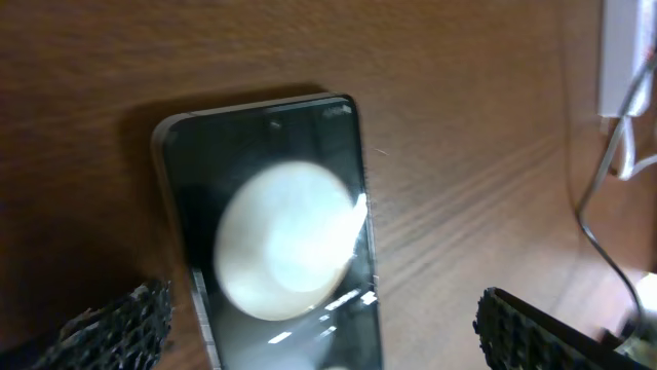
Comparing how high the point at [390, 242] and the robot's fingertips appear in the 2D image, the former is higher.
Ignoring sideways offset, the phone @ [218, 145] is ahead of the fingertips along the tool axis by 2.0cm.
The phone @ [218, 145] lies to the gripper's left.
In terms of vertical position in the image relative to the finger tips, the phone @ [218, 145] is further up.
